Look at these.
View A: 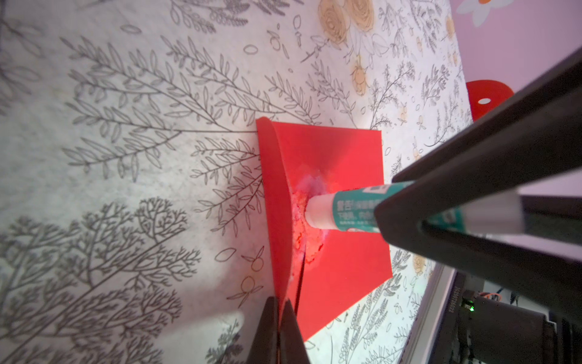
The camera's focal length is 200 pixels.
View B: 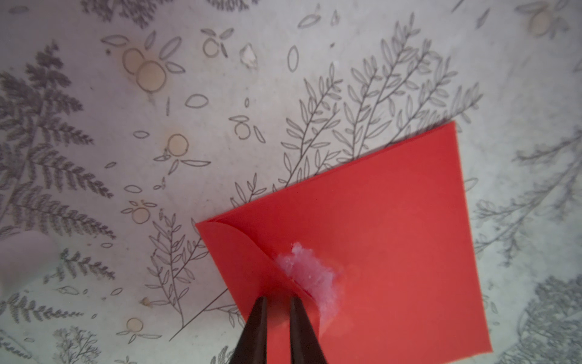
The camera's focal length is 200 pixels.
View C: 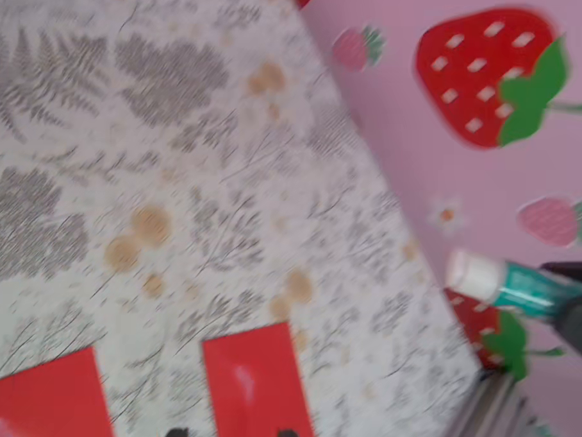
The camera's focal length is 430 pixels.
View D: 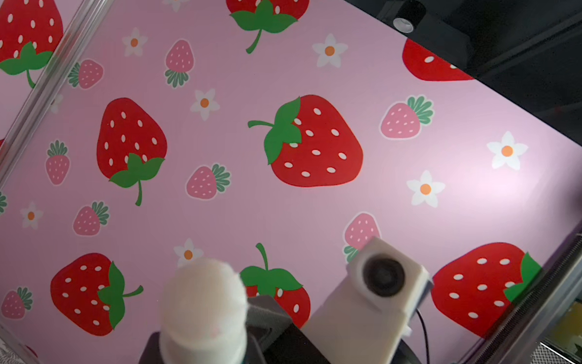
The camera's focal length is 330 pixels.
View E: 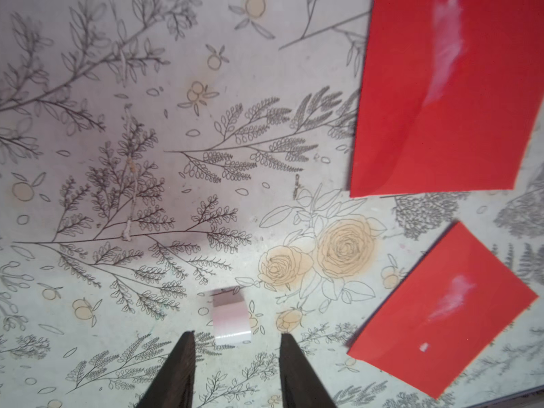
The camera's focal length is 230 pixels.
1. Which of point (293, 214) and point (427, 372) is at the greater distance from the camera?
point (427, 372)
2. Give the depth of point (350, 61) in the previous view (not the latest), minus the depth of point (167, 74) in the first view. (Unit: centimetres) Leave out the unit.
57.5
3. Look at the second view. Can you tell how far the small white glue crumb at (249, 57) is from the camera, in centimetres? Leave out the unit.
7.0
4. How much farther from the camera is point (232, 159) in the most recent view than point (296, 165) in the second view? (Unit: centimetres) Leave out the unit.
2.9
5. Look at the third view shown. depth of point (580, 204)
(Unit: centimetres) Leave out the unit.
56.7
